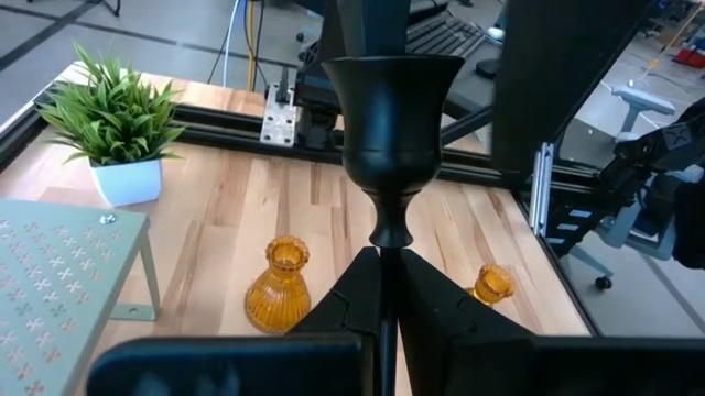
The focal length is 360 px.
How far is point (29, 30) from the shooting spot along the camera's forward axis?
2141mm

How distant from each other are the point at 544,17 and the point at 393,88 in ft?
0.13

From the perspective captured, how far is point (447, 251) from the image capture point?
0.50m

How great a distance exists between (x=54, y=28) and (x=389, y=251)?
10.056ft

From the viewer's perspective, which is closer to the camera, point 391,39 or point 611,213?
point 391,39

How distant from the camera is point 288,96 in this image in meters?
0.63

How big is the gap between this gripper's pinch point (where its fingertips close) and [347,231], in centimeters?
37.1

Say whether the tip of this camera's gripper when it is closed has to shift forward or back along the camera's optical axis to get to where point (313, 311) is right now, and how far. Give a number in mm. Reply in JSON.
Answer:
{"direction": "back", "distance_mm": 42}

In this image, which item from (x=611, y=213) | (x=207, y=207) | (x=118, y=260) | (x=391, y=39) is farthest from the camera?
(x=611, y=213)

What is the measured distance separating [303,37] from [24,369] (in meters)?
3.22

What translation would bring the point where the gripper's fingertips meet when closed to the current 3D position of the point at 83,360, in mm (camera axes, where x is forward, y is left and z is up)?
(76, 153, -65)

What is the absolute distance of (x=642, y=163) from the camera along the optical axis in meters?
0.64

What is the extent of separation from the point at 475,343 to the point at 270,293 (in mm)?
322

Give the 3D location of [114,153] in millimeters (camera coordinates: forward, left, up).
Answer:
(355, 243, 48)

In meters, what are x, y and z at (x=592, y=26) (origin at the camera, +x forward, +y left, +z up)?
(0.076, -0.051, 0.037)

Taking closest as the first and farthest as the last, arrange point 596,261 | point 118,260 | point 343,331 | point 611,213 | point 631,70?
point 343,331
point 118,260
point 611,213
point 596,261
point 631,70

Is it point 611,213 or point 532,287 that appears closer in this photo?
point 532,287

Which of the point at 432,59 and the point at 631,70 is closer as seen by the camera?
the point at 432,59

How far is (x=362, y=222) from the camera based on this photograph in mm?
498

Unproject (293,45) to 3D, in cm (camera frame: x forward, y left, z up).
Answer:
(291.9, 50.9, 127.9)

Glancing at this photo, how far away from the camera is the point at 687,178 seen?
3.704 ft

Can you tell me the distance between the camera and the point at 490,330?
60 mm

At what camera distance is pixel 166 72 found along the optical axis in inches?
86.47

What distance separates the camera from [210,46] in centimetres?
257.6

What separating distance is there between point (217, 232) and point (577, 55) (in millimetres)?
415

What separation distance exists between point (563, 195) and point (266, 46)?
2.66 meters

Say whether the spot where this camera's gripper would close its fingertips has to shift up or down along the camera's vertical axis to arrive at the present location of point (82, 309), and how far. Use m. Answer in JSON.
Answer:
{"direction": "down", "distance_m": 0.043}
